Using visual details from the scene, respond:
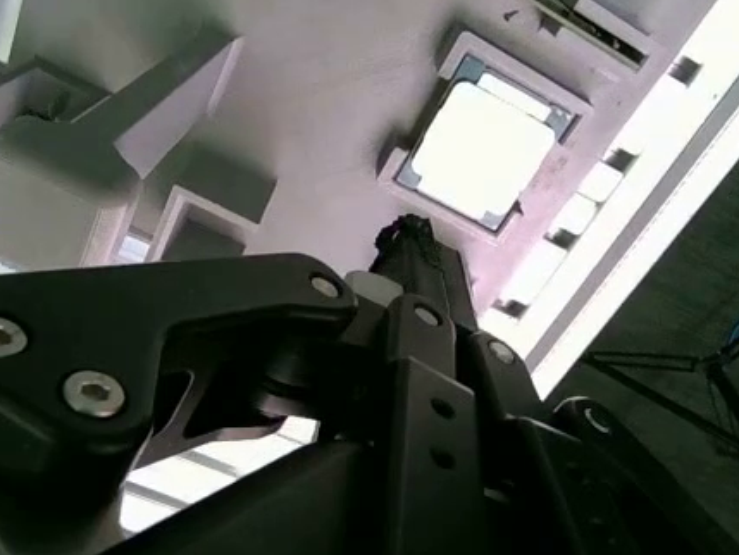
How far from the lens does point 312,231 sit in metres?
0.292

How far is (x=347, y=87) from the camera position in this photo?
26.2cm

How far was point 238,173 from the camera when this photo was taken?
0.901ft

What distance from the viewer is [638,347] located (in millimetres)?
1319

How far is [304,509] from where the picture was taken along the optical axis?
77 mm

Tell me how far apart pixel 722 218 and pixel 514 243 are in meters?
1.054

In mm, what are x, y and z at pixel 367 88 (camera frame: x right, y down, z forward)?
(-1, -71, 262)

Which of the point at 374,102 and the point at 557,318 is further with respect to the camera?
the point at 557,318

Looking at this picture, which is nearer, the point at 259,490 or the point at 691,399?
the point at 259,490

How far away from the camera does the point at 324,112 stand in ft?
0.876

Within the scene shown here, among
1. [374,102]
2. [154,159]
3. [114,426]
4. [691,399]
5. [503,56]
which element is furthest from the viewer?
[691,399]

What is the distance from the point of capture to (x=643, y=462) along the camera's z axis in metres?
0.113

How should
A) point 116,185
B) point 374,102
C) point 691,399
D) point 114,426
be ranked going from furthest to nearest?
point 691,399 > point 374,102 > point 116,185 > point 114,426

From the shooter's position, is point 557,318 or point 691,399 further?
point 691,399

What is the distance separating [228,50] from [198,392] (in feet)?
0.596

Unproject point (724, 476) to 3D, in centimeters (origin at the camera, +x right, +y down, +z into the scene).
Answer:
(78.5, 44.0, 147.6)

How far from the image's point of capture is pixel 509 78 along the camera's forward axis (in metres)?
0.247

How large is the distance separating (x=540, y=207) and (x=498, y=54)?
0.223 ft

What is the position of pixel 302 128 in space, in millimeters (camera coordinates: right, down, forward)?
(-26, -58, 270)

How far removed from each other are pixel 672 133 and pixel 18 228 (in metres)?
0.238

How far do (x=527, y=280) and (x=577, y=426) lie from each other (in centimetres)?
19.3

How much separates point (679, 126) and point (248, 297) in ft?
0.740

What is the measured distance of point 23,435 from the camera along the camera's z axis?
0.068m
